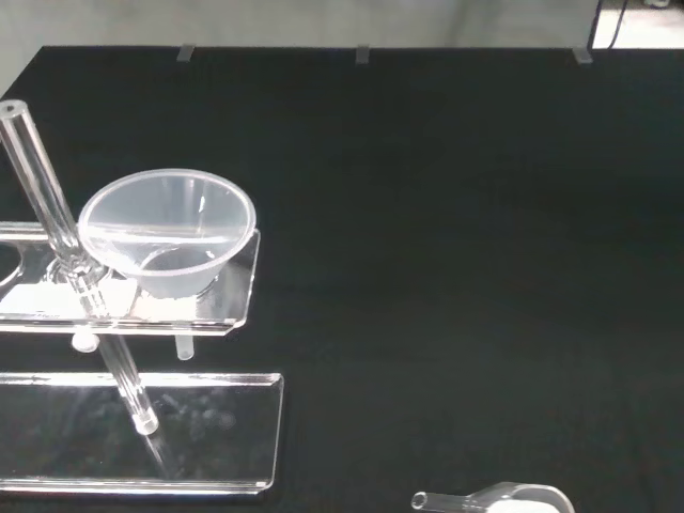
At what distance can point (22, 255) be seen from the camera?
37.7 cm

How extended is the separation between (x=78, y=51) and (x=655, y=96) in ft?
2.52

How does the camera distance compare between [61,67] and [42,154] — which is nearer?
[42,154]

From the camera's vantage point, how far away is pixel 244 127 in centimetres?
78.3

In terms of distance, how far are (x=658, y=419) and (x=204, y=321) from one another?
1.179ft

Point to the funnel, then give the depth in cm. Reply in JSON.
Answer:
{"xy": [168, 232], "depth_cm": 37.5}

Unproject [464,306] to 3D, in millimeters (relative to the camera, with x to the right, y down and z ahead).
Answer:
(106, 43, 581)

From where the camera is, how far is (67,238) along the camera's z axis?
1.169 feet

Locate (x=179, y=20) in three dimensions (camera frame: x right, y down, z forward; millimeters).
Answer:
(-343, -491, 1361)

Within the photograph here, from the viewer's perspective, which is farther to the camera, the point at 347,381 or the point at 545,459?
the point at 347,381

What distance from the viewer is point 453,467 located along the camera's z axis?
0.47 metres

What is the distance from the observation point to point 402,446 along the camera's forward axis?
484mm

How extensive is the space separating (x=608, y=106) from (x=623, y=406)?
0.44 m

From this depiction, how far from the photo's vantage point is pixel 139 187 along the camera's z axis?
0.36m

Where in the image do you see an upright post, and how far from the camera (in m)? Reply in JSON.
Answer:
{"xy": [43, 182], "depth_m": 0.328}

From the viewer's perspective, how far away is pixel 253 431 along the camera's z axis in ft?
1.62

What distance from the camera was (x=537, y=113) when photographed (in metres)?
0.80

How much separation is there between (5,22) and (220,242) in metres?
1.26

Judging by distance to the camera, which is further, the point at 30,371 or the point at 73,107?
the point at 73,107
